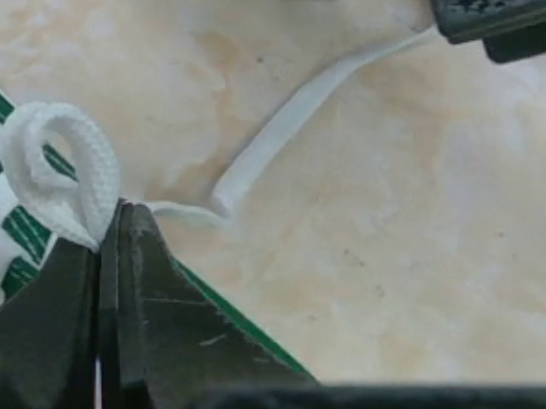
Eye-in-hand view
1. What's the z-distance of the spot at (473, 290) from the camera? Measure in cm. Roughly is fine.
Estimated at 29 centimetres.
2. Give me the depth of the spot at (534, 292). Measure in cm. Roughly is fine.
Maybe 30 centimetres.
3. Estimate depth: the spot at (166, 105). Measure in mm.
The spot at (166, 105) sits about 282 millimetres away.
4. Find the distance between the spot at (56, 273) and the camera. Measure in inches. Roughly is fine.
The spot at (56, 273) sits about 4 inches away.
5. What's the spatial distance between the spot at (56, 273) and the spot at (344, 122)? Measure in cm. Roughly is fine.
21 centimetres
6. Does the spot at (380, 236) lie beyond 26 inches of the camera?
No.
